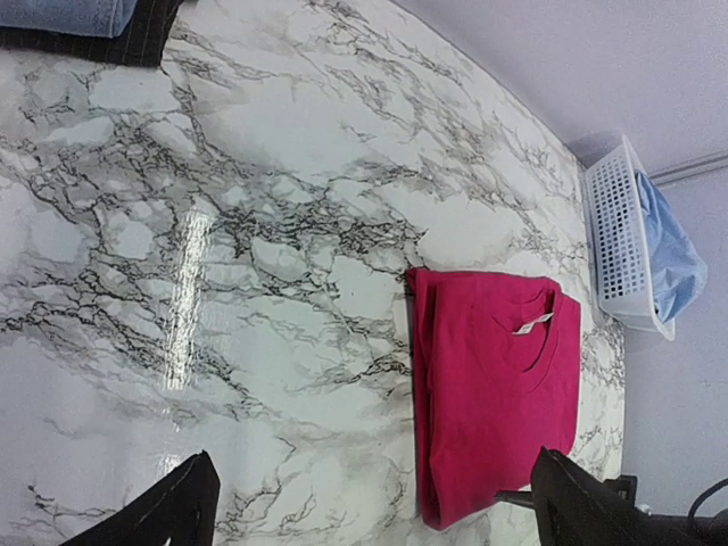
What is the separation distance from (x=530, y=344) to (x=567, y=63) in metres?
0.405

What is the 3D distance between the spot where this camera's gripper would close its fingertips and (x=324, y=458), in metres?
0.153

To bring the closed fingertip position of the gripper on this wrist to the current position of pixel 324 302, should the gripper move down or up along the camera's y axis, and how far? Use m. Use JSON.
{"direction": "up", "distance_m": 0.039}

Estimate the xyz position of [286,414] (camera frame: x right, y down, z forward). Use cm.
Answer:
(-5.2, 8.1, 22.0)

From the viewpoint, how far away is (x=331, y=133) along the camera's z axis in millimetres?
276

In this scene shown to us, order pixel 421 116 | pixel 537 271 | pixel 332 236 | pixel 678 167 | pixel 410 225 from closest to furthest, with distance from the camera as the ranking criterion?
pixel 332 236 < pixel 410 225 < pixel 421 116 < pixel 537 271 < pixel 678 167

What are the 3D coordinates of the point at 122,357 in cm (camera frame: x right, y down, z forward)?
(-12.9, 4.0, 16.8)

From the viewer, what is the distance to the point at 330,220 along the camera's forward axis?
263 mm

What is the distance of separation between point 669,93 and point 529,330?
48.8cm

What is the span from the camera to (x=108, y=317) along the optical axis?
0.166 metres

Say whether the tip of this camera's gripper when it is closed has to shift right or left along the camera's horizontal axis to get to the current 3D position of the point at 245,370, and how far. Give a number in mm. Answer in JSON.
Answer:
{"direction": "left", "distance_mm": 74}

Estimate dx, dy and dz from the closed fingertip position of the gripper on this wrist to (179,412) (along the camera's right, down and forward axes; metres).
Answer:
(-0.104, 0.018, 0.088)

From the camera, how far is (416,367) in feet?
0.943

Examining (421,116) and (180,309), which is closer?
(180,309)

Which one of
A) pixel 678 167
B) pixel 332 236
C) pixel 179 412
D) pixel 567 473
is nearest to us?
pixel 567 473

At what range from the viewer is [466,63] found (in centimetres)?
43.2

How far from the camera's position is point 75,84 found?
16.2cm

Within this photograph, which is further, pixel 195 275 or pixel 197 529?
pixel 195 275

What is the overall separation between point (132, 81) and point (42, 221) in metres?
0.103

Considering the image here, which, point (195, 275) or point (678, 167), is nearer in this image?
point (195, 275)

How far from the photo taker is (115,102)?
0.178m

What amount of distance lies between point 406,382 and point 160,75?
27.8 centimetres

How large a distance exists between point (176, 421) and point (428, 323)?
0.623 ft

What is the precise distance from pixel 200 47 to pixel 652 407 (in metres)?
0.912

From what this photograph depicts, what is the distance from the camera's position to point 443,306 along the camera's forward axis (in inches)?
11.48

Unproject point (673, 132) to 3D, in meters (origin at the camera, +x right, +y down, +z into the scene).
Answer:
(0.573, -0.280, 0.533)

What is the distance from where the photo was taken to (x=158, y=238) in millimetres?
190
